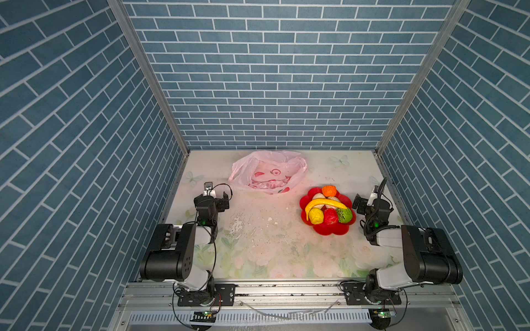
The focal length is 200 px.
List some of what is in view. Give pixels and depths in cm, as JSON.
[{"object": "yellow fake lemon", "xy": [316, 216], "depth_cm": 89.7}, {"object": "pink plastic bag", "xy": [270, 171], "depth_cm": 113.1}, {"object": "yellow fake banana", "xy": [323, 201], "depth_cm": 91.0}, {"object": "red fake strawberry", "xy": [330, 217], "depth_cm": 89.4}, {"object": "orange fake tangerine", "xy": [328, 191], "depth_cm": 94.7}, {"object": "green fake fruit", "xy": [345, 215], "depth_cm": 88.6}]
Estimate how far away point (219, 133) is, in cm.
117.3
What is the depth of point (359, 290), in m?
0.757
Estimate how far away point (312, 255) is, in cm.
85.0
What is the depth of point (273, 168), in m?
1.144
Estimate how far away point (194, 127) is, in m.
1.138
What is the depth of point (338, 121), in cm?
111.1
